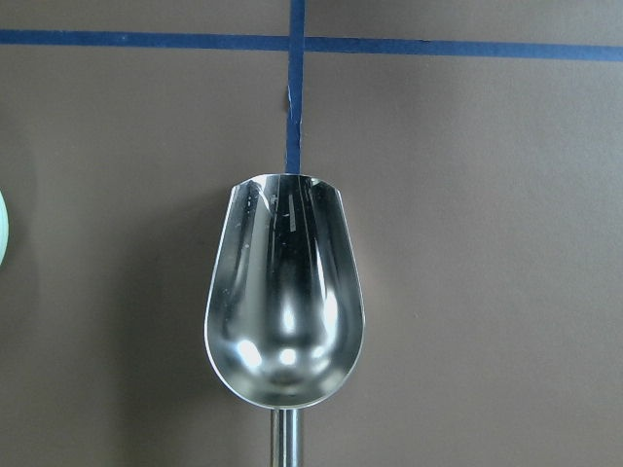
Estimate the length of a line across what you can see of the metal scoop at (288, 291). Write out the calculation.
Real span ~ 14.9 cm
Edges: (272, 409), (305, 176)
Apparent span = sqrt((305 - 272)**2 + (409 - 176)**2) = 235 px
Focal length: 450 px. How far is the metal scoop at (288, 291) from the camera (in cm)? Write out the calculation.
Depth = focal length * real span / apparent span = 450 * 14.9 / 235 = 28.5 cm
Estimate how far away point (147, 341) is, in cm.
31.4
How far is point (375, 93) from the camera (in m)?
0.31
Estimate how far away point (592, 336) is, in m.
0.32
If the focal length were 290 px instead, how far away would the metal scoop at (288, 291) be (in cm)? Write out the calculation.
Depth = focal length * real span / apparent span = 290 * 14.9 / 235 = 18.4 cm
